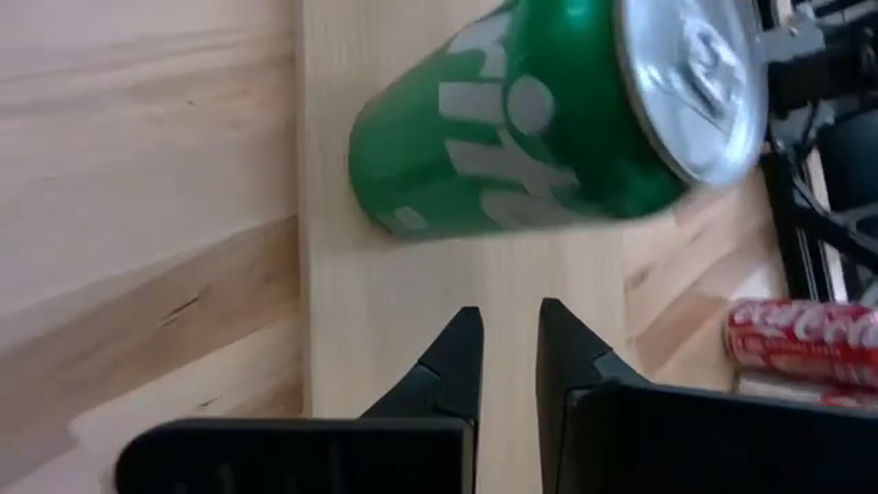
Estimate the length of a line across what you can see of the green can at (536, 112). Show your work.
Physical size ≈ 13.4 cm
Opposite edges: (352, 131), (766, 90)
Size in pixels = √((766 - 352)² + (131 - 90)²) = 416 px
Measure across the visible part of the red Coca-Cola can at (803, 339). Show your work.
Physical size ≈ 6.8 cm
Opposite edges: (798, 376), (809, 302)
Size in pixels = √((809 - 798)² + (376 - 302)²) = 75 px
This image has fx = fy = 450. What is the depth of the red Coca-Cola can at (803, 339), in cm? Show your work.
Depth = focal length × physical size / size in pixels = 450 × 6.8 / 75 = 40.8 cm
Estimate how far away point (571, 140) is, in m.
0.098
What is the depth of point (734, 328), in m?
0.430
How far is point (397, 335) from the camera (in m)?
0.190
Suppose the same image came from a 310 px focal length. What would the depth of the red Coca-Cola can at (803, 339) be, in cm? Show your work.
Depth = focal length × physical size / size in pixels = 310 × 6.8 / 75 = 28.1 cm
